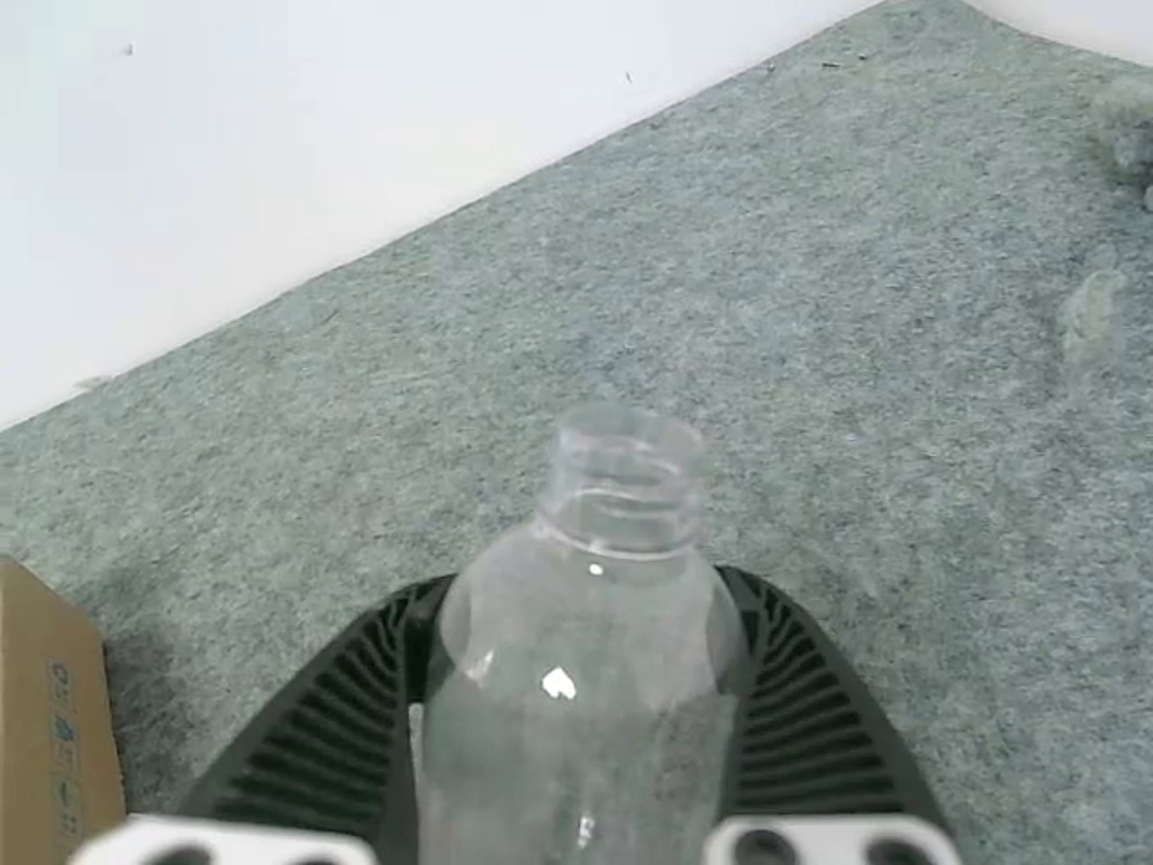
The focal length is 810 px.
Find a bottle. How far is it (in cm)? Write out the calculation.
Position in the image: (590, 649)
Opposite edges: (436, 632), (744, 642)
Span in pixels = √((744 − 436)² + (642 − 632)²) = 308 px
Physical span ≈ 4.3 cm
Distance = focal length × physical span ÷ span in pixels = 810 × 4.3 ÷ 308 = 11.3 cm
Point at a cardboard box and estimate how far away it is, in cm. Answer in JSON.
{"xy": [62, 793], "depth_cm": 19.1}
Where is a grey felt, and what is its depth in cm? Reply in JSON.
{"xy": [871, 265], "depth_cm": 29.0}
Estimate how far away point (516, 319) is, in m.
0.314
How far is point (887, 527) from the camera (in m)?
0.225
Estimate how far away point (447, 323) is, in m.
0.323
